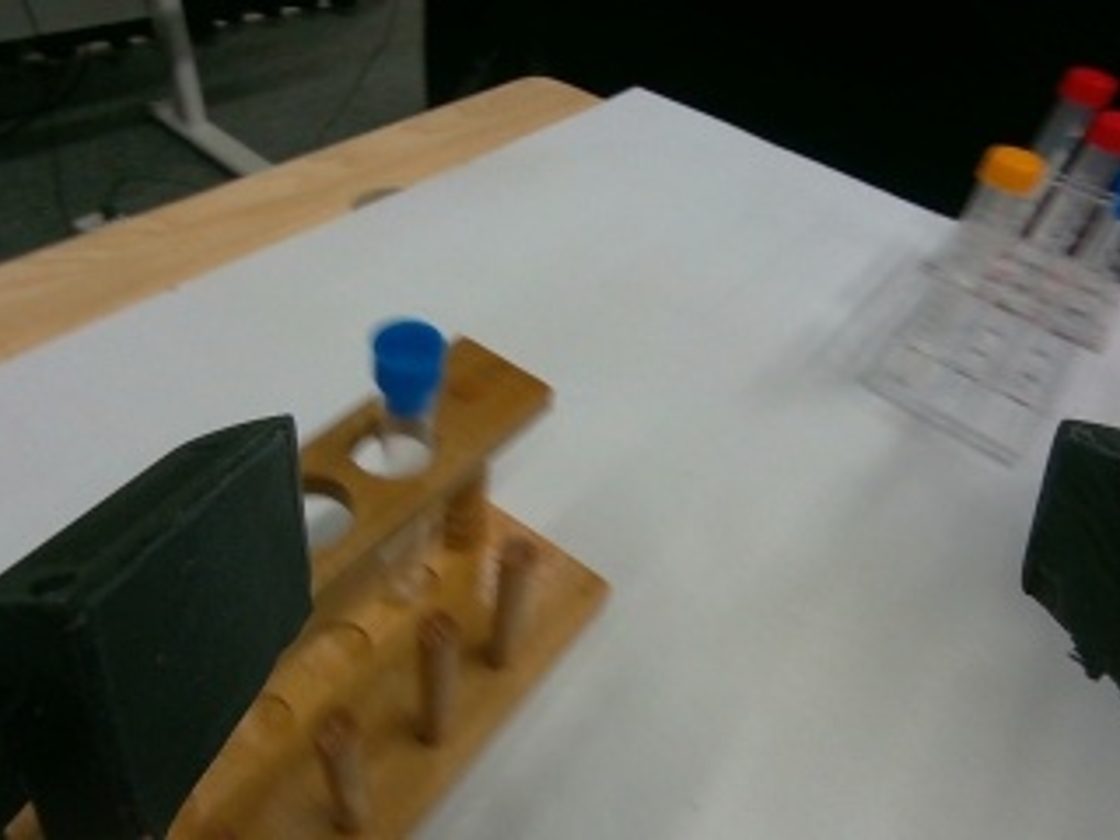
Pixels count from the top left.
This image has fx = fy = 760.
[request] Can I get the width of the blue cap located at (407, 341)? In cm, please.
[reply] 1.4 cm
[request] So how far away from us is the blue cap located at (407, 341) in this picture?
(A) 17.1 cm (B) 9.3 cm (C) 5.1 cm
[reply] A
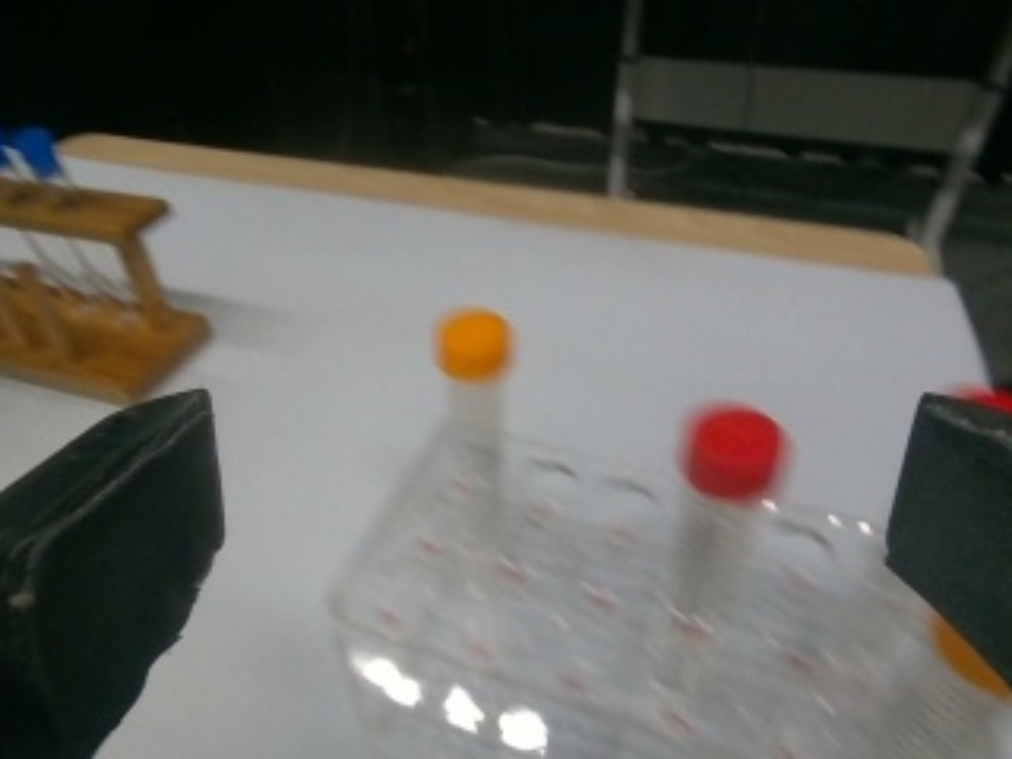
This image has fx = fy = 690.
[request] Can I get the width of the orange cap located at (472, 333)?
(A) 3.8 cm (B) 1.9 cm
[reply] B
[request] So how far away from us is the orange cap located at (472, 333) in this picture?
(A) 107.8 cm (B) 18.6 cm (C) 33.4 cm (D) 60.0 cm
[reply] B
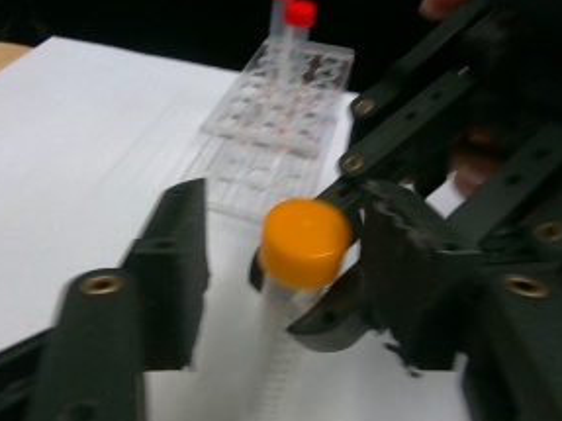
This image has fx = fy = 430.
[request] So how far away from us is the orange cap located at (306, 237) in this picture?
(A) 4.7 cm (B) 14.2 cm (C) 6.8 cm (D) 9.8 cm
[reply] D
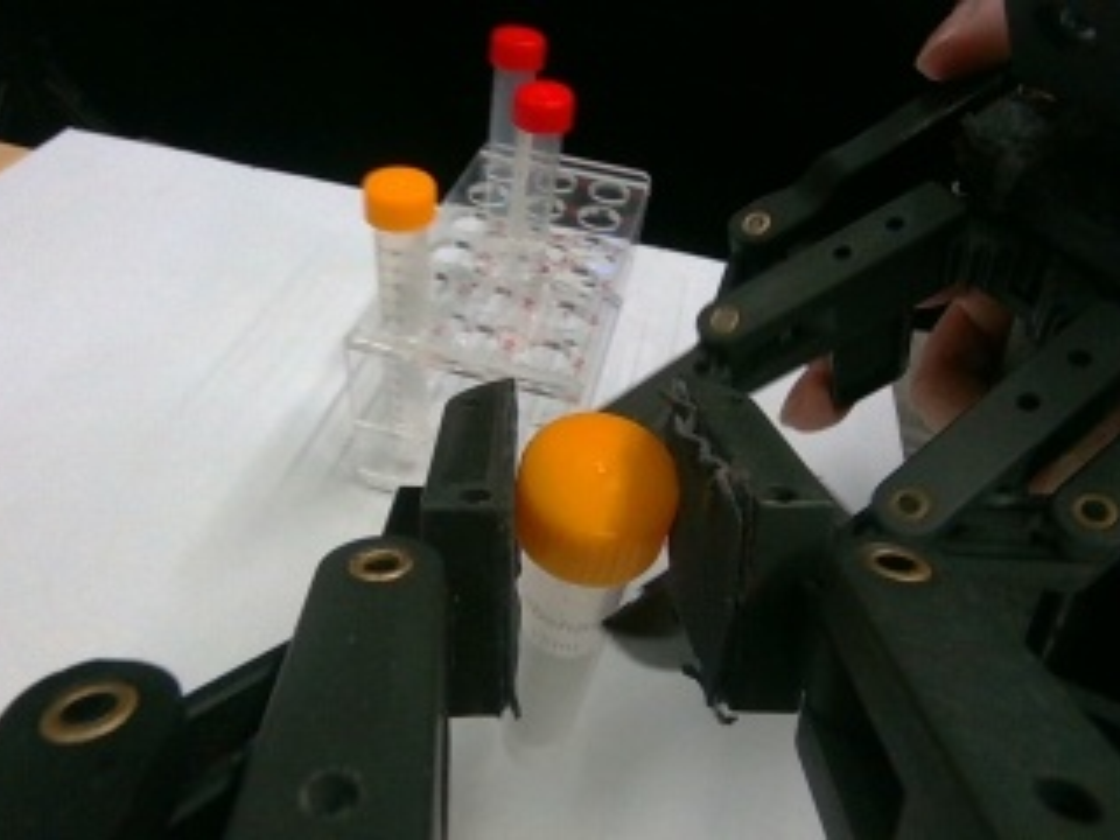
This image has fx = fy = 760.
[request] So how far away from us is the round orange cap located at (400, 190) in this picture?
(A) 12.0 cm (B) 21.9 cm
[reply] B
